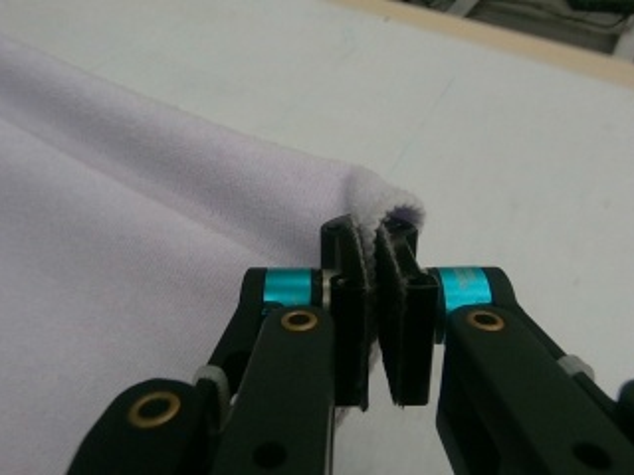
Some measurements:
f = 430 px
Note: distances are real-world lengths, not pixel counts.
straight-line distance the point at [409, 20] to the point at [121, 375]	33 cm
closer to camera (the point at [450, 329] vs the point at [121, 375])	the point at [450, 329]
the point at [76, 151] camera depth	22 cm
